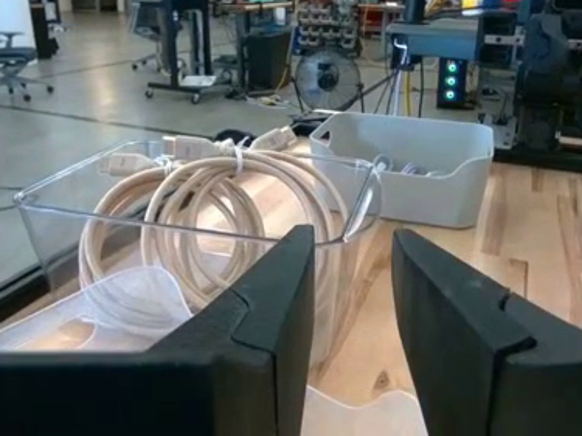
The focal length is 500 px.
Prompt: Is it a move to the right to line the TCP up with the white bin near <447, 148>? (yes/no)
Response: Yes

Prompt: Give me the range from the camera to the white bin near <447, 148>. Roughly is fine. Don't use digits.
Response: Forty-nine centimetres

